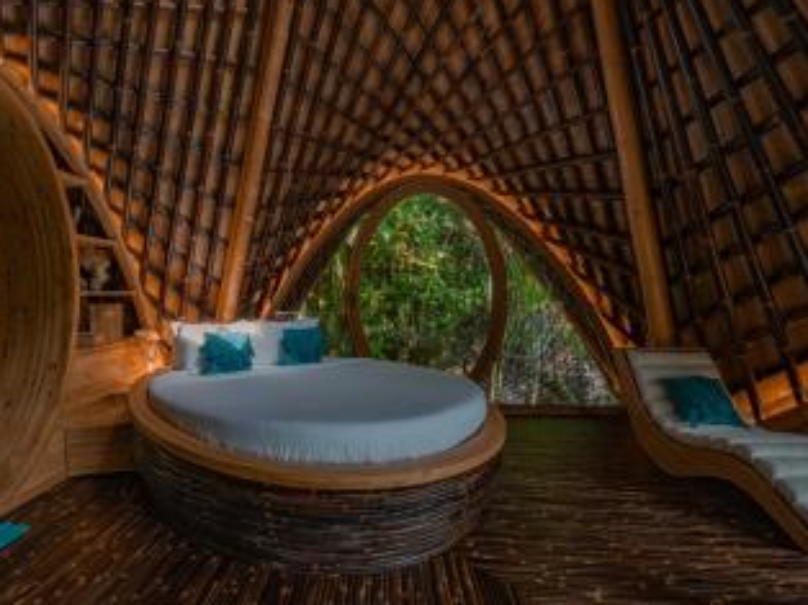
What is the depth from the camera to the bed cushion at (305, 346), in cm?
375.2
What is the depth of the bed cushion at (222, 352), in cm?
352.1
